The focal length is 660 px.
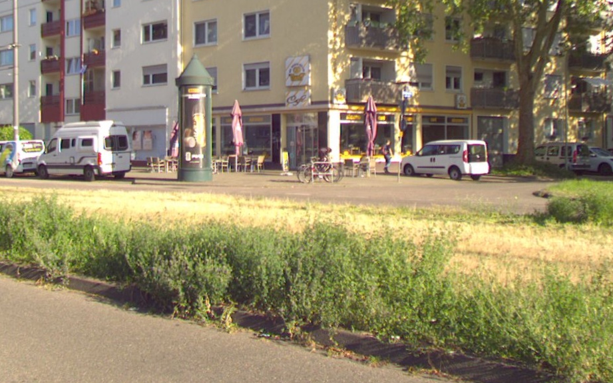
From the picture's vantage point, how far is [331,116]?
3477 cm

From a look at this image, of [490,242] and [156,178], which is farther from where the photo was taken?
[156,178]

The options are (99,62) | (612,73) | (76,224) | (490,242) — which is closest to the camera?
(76,224)

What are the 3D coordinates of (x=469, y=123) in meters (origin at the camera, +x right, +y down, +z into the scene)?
(9.70, -4.03, 41.10)

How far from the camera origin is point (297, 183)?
2767 cm

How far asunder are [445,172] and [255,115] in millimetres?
11271

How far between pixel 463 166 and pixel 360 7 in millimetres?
10474

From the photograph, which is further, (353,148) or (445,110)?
(445,110)

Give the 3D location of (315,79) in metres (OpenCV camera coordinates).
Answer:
(0.44, -5.76, 35.04)

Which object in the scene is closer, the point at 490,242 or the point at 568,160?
the point at 490,242

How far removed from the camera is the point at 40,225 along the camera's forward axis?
8.03 m

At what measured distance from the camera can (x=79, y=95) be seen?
46.3 meters

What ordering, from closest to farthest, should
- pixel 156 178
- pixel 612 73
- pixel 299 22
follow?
pixel 156 178
pixel 299 22
pixel 612 73

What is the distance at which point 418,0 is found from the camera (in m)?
32.2

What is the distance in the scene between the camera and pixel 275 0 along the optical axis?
1427 inches

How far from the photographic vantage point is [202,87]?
27773mm

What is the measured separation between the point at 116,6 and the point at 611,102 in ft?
114

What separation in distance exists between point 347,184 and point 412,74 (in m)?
13.2

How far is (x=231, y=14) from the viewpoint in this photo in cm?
3807

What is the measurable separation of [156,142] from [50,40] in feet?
49.3

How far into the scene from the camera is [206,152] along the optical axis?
2807 centimetres

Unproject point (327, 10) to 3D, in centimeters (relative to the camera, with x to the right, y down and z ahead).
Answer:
(105, -920, 3448)

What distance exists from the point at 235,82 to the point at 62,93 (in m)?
16.7
